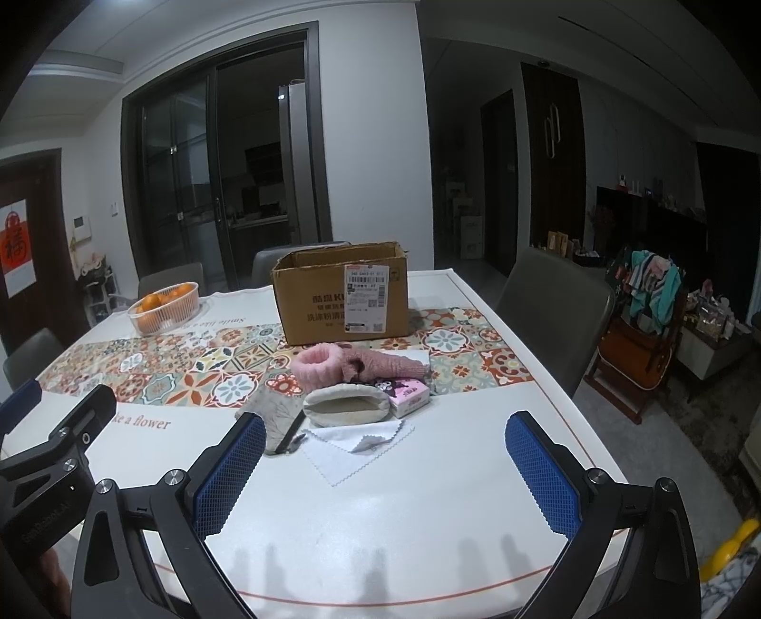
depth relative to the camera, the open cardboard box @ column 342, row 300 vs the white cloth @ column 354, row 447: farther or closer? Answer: farther
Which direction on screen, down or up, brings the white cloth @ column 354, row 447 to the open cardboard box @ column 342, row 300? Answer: up
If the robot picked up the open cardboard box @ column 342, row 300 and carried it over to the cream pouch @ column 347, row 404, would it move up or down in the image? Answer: down
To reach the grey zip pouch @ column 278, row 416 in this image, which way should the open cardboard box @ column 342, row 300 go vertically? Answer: down
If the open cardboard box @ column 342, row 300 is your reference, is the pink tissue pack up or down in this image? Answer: down
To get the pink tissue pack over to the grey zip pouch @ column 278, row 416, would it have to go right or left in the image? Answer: left
